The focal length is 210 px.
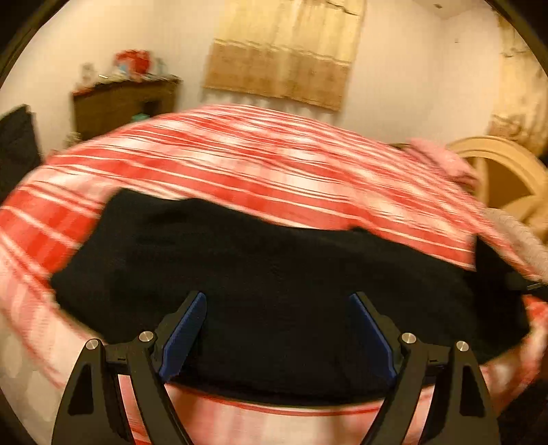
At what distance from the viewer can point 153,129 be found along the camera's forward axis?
371 mm

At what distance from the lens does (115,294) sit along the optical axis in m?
0.10

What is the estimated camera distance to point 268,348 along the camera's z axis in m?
0.11

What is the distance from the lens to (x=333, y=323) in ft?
0.42

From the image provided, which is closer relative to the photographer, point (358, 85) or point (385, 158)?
point (385, 158)

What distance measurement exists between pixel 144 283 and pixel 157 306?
0.02m

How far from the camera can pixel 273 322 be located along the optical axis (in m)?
0.12

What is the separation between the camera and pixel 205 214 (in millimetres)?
167

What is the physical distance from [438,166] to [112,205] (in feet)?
5.02

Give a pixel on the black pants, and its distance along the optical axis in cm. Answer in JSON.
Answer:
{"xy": [267, 274], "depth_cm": 14.5}

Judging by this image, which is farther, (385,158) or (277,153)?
(385,158)

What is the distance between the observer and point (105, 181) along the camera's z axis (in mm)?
187

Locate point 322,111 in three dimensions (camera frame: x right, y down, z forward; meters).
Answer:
(0.497, -1.336, 1.932)

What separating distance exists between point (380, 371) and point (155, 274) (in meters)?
0.14

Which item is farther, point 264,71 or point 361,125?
point 361,125

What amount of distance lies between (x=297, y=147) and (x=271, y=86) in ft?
5.89

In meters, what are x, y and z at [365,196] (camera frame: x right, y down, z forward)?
(0.154, -0.070, 0.340)

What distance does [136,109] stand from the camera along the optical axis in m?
1.36
